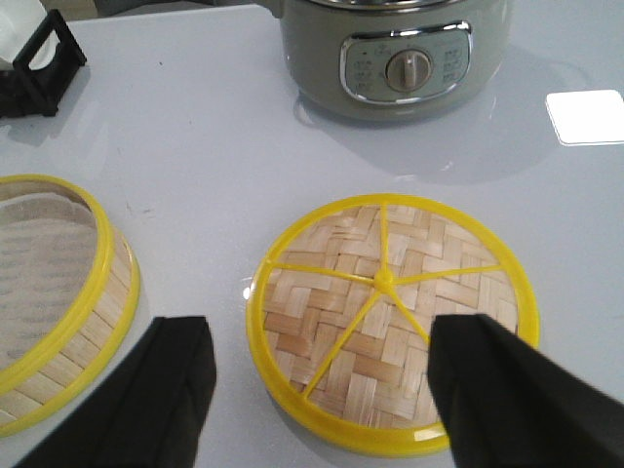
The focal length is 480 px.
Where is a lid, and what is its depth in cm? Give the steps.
Position in the image: (352, 287)
Endpoints: (295, 418), (470, 218)
Size in pixels = sqrt((470 - 295)^2 + (418 - 218)^2) = 266 px
True size: about 21.8 cm
Depth = focal length * true size / size in pixels = 480 * 21.8 / 266 = 39.3 cm
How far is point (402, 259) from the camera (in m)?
0.377
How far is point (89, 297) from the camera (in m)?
0.358
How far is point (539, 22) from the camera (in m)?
0.607
